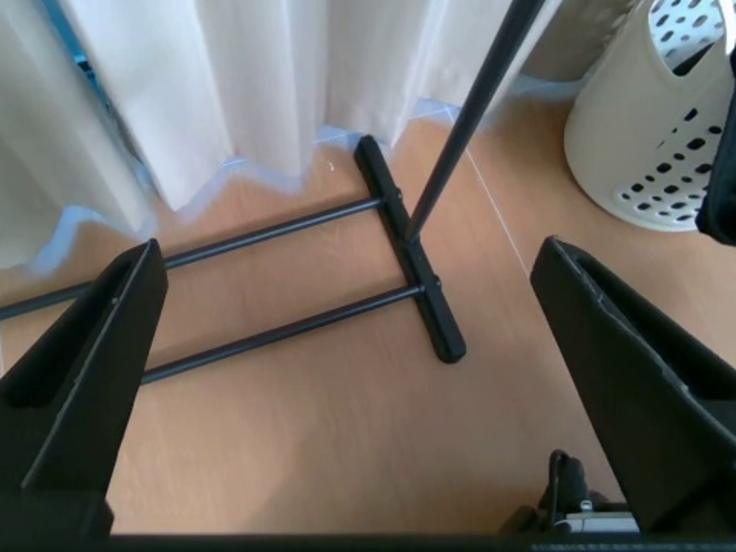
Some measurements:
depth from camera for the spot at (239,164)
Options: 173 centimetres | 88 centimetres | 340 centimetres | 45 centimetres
88 centimetres
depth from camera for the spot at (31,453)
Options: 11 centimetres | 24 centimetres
11 centimetres
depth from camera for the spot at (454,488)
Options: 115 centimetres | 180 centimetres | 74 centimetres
74 centimetres
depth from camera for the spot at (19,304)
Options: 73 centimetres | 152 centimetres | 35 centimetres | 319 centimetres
73 centimetres
